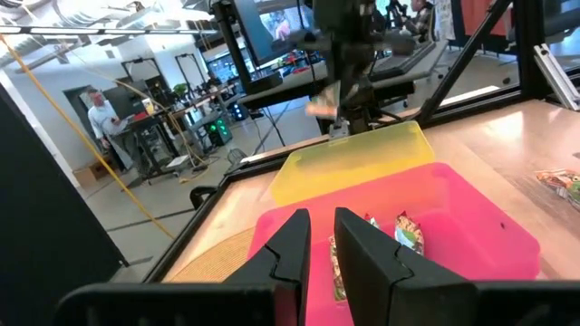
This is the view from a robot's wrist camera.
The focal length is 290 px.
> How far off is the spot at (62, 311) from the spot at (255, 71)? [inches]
Approximately 51.8 in.
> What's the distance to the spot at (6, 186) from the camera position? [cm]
Maybe 169.0 cm.
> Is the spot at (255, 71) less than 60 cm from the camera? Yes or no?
no
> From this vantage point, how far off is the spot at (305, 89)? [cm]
It's roughly 112.8 cm from the lens.
